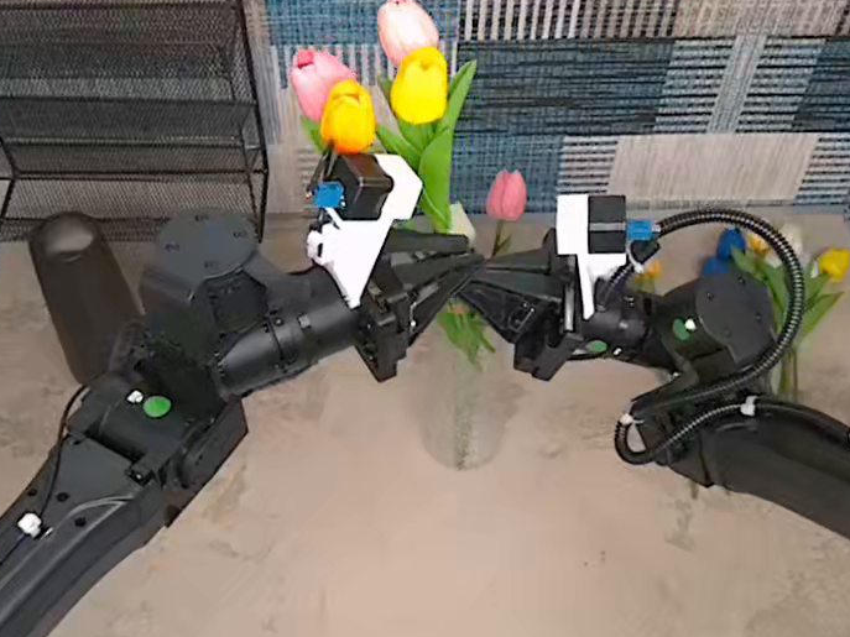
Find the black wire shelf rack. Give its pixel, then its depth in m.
(119, 97), 1.130 m
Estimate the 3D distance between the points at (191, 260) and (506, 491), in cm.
57.4
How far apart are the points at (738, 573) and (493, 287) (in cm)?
46.2
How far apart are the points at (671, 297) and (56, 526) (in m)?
0.432
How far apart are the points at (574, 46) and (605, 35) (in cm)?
3.7
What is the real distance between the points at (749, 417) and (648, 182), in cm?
66.8
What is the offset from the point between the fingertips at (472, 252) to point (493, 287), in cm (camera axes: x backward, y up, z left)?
-3.5, -2.3, -1.8
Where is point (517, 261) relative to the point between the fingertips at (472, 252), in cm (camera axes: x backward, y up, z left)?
-3.8, -0.4, -3.7
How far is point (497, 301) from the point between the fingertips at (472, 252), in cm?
8.4
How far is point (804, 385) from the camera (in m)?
1.074
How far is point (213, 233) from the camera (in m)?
0.531
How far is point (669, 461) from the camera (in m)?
0.698
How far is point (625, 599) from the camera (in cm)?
90.8
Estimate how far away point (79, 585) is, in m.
0.497
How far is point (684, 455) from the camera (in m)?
0.695
